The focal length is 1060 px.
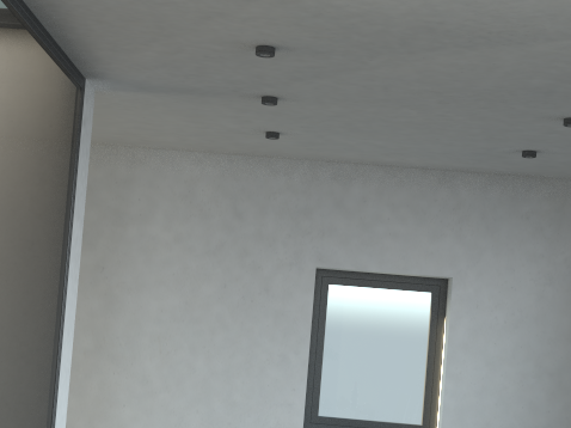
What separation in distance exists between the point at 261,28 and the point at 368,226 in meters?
3.12

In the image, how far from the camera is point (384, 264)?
704 cm

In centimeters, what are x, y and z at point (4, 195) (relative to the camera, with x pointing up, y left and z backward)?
(7, 104, -390)

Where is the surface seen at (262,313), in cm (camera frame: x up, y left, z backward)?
(-66, 16, -701)

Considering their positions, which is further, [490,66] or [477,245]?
[477,245]

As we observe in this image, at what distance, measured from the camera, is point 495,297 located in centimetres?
701

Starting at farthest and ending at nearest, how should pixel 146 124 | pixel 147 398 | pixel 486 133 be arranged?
pixel 147 398 → pixel 146 124 → pixel 486 133

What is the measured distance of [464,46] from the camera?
13.7ft

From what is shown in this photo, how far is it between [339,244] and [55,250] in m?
2.66

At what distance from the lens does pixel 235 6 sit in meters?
3.87

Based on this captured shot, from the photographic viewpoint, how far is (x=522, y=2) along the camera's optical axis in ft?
11.9

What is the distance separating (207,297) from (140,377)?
0.70m

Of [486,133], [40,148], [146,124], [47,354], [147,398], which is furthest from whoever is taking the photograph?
[147,398]

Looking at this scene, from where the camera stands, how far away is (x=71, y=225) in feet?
16.7

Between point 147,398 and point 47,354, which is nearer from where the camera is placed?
point 47,354

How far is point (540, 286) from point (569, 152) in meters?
1.20

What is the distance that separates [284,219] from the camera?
7074mm

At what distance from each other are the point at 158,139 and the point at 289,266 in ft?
3.96

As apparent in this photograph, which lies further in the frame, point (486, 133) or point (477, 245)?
point (477, 245)

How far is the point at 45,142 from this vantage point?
14.7ft

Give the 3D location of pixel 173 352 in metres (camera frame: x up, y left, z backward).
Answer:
(-0.92, 0.74, -6.98)

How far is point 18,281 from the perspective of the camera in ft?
13.7

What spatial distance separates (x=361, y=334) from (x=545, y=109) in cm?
255
